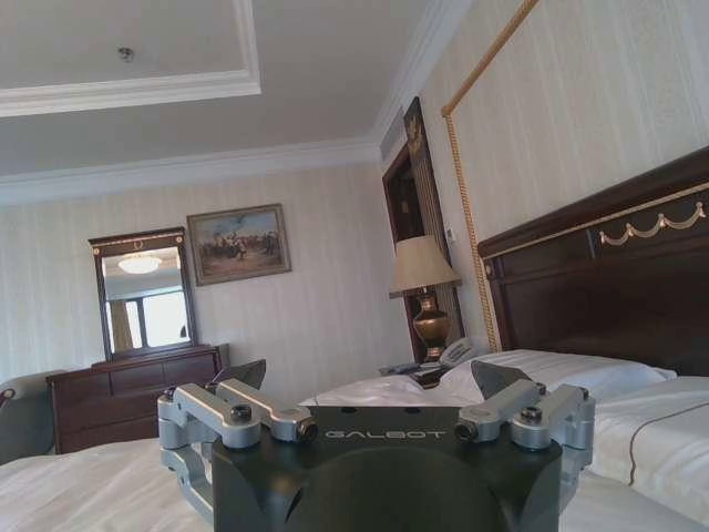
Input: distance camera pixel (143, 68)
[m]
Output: I'd estimate 2.536 m.
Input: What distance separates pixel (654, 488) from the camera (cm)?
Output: I'd estimate 69.8 cm.
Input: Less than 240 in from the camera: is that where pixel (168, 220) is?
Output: yes
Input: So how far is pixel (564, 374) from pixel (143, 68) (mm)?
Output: roughly 2691 mm
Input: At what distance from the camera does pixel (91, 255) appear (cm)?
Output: 345.1 cm or so.
